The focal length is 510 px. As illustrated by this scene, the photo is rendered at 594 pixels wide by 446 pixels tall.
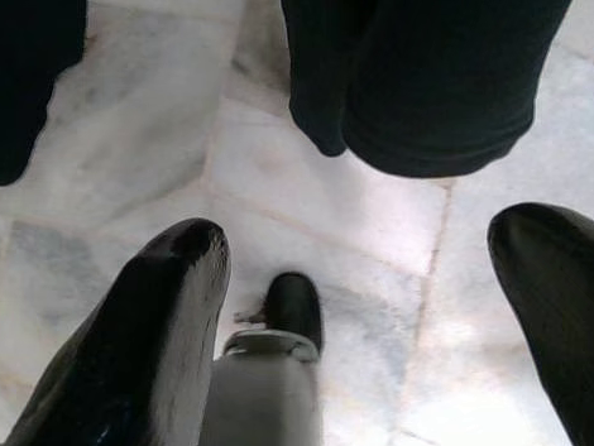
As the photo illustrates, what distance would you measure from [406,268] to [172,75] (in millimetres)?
390

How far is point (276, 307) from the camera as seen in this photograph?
2.018 ft

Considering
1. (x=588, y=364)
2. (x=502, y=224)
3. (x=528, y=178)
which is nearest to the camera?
(x=588, y=364)

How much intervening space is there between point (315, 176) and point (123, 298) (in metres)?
0.582

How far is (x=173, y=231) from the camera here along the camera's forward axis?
0.298 feet

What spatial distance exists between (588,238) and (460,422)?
61.5 cm

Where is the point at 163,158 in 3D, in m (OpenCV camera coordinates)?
(-0.174, -0.084, 0.661)

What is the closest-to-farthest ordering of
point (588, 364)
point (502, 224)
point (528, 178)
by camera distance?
point (588, 364), point (502, 224), point (528, 178)

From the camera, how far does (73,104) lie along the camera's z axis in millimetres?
672

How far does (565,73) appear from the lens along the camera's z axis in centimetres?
63.2

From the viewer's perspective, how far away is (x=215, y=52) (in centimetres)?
66.1

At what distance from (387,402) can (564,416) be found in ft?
1.919

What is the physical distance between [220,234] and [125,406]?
4.9cm

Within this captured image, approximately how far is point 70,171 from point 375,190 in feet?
1.320

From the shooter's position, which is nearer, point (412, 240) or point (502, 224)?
point (502, 224)

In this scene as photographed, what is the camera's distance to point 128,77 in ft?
2.191

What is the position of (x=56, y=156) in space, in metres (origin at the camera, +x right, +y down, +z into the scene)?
(-0.322, -0.090, 0.671)

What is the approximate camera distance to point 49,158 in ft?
2.203

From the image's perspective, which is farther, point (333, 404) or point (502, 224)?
point (333, 404)

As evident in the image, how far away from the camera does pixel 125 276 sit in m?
0.073

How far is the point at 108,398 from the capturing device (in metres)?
0.055

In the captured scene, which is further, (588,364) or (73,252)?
(73,252)

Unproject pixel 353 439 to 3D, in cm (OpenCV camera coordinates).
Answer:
(6.9, 26.3, 63.4)
